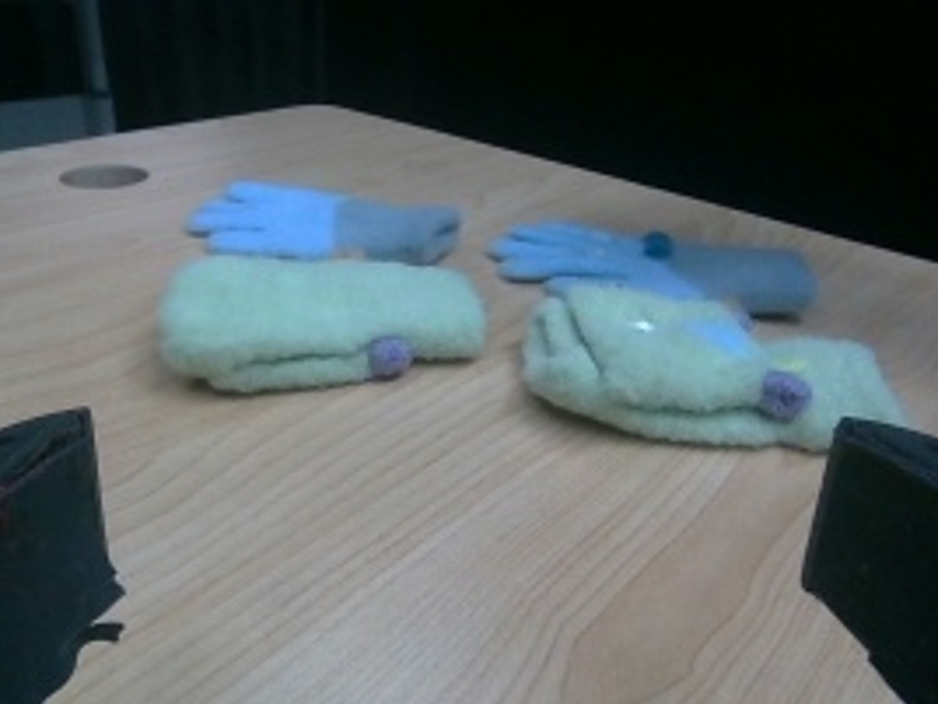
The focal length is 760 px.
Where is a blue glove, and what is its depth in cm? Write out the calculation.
Pixel: (274, 218)
Endpoints: (194, 215), (456, 232)
Span in the image = √((456 − 194)² + (232 − 215)²) = 263 px
True span ≈ 12.9 cm
Depth = focal length × true span / span in the image = 760 × 12.9 / 263 = 37.3 cm
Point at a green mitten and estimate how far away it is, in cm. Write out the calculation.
Pixel: (274, 323)
Endpoints: (162, 323), (484, 323)
Span in the image = 484 − 162 = 322 px
True span ≈ 10.9 cm
Depth = focal length × true span / span in the image = 760 × 10.9 / 322 = 25.7 cm
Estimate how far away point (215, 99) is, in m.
1.673
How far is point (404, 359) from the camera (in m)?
0.258
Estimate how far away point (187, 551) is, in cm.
18.7
